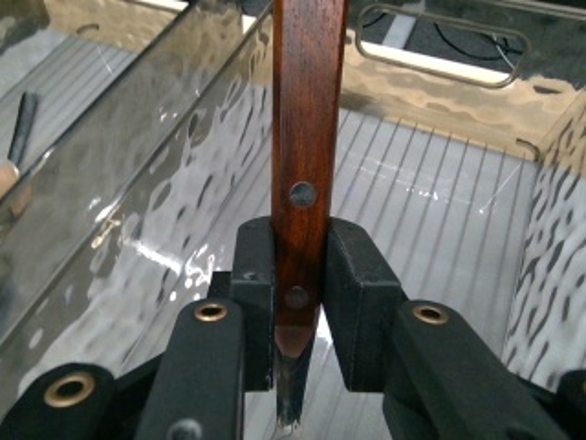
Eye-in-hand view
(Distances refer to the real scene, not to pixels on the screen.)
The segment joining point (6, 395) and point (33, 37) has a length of 28.3 cm.
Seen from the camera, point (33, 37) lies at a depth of 28.5 cm.
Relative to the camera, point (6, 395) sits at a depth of 11.0 cm.
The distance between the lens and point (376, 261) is 8.1 cm.
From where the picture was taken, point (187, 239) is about 18.8 cm away.
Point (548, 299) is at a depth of 16.2 cm.
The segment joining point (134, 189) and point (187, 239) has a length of 5.5 cm.
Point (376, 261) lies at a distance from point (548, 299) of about 11.8 cm.
